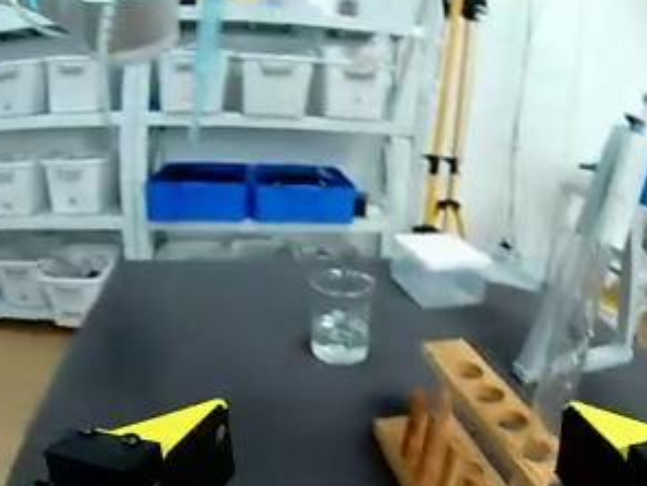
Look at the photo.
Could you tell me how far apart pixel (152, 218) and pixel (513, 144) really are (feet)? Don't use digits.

seven feet

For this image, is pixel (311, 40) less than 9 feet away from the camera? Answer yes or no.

yes

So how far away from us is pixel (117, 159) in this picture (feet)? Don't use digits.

six feet

